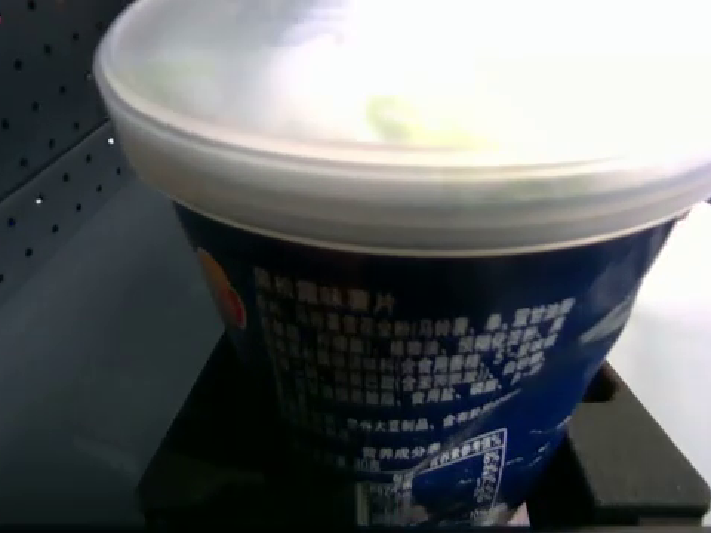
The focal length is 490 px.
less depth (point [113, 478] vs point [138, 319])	Point [113, 478].
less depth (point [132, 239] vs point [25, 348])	Point [25, 348].
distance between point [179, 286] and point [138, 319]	3.3 centimeters.
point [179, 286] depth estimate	31.8 centimeters.
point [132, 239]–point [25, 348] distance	10.2 centimeters.
